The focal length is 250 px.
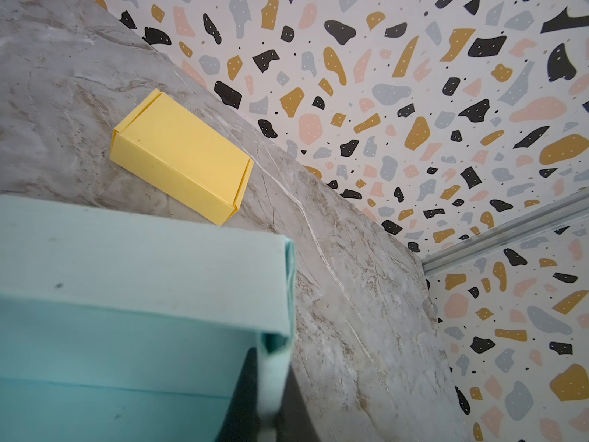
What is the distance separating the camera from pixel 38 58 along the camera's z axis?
0.259m

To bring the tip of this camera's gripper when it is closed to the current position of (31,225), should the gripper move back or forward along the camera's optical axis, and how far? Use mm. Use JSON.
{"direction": "back", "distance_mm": 29}

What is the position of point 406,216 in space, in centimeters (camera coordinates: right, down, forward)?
(27.3, -1.0, 65.4)

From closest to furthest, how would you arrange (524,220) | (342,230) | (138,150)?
(138,150), (342,230), (524,220)

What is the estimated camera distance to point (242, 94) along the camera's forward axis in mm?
479

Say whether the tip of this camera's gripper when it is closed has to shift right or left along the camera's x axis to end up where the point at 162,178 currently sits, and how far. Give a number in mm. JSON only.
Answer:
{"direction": "left", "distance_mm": 141}

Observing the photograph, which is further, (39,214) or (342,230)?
(342,230)

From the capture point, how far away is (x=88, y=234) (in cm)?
6.9

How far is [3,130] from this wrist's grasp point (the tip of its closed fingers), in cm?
31.6

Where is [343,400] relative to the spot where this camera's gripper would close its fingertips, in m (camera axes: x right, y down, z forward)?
(0.073, 0.164, 0.235)

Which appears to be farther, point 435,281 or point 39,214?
point 435,281

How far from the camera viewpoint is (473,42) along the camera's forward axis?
0.413 metres

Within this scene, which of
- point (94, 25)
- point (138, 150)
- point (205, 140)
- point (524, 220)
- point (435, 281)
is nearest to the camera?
point (138, 150)

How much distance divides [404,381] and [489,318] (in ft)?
1.019

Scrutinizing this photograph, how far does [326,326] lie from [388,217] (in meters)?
0.380

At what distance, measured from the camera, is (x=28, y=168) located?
0.207 metres

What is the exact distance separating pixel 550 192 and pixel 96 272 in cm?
78.0

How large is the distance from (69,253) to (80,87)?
0.338 meters

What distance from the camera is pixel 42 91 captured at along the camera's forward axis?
9.66 inches

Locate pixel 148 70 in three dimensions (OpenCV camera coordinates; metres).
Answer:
(-0.233, -0.224, 0.368)

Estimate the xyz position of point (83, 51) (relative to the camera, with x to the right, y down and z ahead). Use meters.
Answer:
(-0.287, -0.216, 0.304)

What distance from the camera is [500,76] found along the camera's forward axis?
0.442m

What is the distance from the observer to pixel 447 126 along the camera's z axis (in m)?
0.501

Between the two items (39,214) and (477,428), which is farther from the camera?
(477,428)

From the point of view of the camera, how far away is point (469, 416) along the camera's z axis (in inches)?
21.51

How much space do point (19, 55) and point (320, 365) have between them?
19.60 inches

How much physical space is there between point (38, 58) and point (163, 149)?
0.187 m
